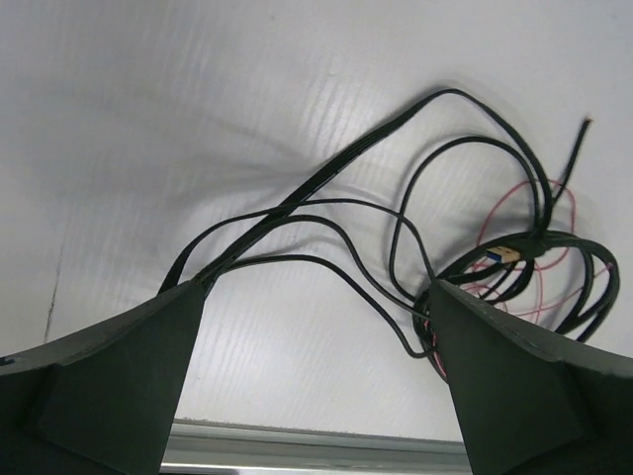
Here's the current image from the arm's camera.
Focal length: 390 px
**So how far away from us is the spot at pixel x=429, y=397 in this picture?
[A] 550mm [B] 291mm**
B

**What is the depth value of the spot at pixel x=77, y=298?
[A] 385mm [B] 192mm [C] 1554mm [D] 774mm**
B

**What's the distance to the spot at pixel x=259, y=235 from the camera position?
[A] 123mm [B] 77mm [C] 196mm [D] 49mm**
C

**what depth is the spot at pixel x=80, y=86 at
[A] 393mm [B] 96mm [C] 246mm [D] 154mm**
D

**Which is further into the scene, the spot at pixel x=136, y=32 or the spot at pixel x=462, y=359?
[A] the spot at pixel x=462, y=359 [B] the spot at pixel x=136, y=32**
B

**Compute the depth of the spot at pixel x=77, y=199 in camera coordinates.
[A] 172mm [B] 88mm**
A

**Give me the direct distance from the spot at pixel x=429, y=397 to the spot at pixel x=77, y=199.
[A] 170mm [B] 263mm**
B

